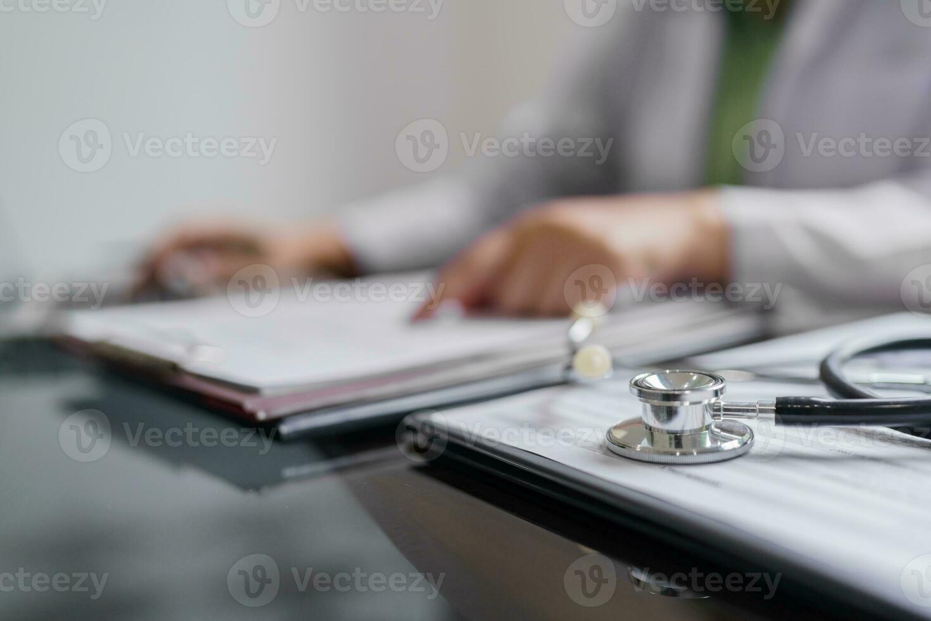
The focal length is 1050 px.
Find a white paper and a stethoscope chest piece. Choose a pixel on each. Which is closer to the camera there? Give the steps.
White paper: at (306, 338), depth ≈ 48.4 cm
Stethoscope chest piece: at (679, 421), depth ≈ 32.2 cm
Depths: 32.2 < 48.4
Closer: stethoscope chest piece
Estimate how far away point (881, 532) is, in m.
0.281
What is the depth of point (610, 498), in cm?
30.5
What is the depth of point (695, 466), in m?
0.317
